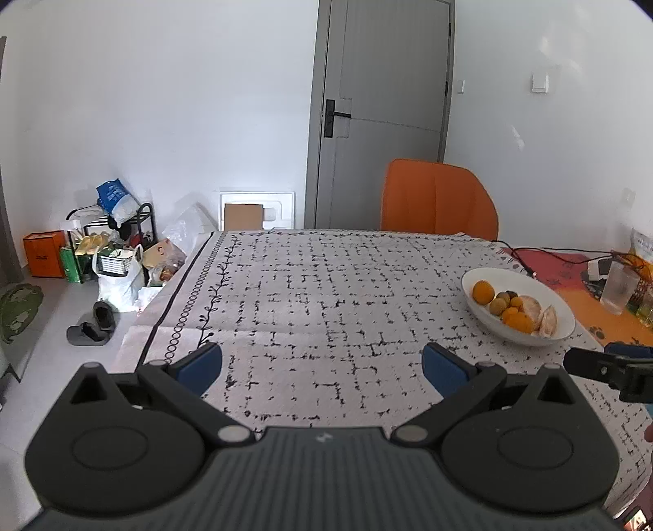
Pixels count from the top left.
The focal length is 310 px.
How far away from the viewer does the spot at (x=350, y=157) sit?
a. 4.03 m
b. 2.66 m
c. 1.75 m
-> c
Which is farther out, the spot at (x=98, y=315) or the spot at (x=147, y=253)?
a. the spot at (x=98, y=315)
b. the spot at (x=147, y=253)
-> b
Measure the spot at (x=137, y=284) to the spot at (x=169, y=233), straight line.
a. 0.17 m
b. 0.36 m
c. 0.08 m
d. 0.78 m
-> b
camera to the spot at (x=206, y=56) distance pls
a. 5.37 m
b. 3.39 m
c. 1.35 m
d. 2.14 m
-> c
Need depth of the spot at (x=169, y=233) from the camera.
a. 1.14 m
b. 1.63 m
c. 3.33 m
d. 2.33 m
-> b
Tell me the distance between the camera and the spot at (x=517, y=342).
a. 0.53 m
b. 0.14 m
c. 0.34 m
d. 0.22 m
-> c
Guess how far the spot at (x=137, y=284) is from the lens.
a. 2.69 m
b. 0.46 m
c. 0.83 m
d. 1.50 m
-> d
